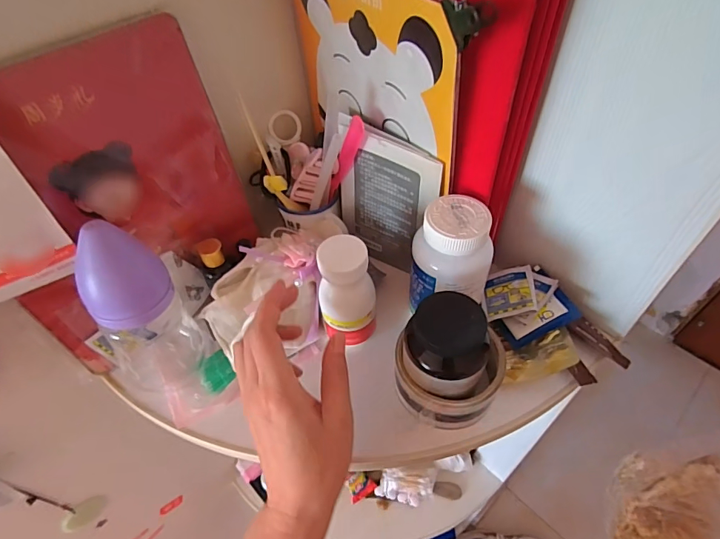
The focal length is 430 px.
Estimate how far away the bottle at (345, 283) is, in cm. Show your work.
Opposite edges: (343, 234), (349, 345)
Physical size ≈ 9.4 cm
Size in the image = √((349 − 343)² + (345 − 234)²) = 111 px
Depth = focal length × physical size ÷ size in the image = 430 × 9.4 ÷ 111 = 36.4 cm
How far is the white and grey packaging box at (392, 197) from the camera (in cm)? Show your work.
Opposite edges: (415, 147), (371, 256)
Physical size ≈ 11.1 cm
Size in the image = √((415 − 371)² + (256 − 147)²) = 118 px
Depth = focal length × physical size ÷ size in the image = 430 × 11.1 ÷ 118 = 40.4 cm
